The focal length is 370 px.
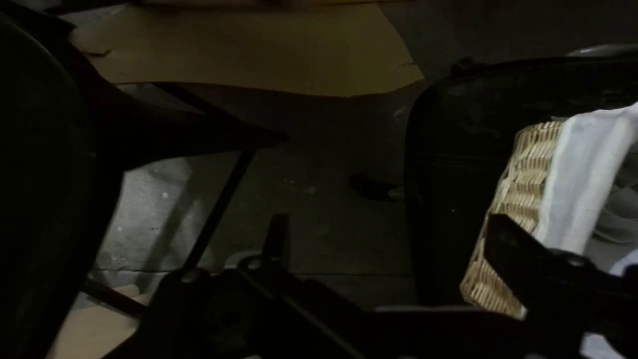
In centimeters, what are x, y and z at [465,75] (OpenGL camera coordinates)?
(20.2, 14.8, -51.0)

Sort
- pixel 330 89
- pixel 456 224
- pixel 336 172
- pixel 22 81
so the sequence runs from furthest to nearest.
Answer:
pixel 336 172 > pixel 456 224 > pixel 330 89 > pixel 22 81

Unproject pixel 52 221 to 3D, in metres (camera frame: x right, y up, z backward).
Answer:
(-0.146, -0.022, -0.199)

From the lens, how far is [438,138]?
1.752 ft

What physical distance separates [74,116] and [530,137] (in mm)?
492

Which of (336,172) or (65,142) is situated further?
(336,172)

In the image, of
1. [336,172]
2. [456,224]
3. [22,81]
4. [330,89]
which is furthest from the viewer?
[336,172]

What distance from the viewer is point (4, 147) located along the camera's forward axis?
193 millimetres

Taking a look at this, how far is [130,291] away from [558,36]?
1.253m

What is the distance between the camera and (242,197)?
0.912m

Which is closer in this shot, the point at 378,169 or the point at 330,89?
the point at 330,89

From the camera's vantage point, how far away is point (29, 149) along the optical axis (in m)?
0.194

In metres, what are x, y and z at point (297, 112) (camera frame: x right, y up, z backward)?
(-0.057, 0.169, -0.897)

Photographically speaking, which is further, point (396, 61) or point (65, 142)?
point (396, 61)

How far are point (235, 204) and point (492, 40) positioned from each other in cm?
77.0

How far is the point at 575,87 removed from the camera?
0.483 meters

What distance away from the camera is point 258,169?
910 mm

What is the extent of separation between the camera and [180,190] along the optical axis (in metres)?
0.915

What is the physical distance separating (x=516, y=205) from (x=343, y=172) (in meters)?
0.485

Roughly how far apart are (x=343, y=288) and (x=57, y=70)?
0.832m

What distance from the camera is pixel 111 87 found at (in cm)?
23.6

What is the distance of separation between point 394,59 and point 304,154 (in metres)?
0.409

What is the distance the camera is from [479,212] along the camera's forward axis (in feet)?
1.741
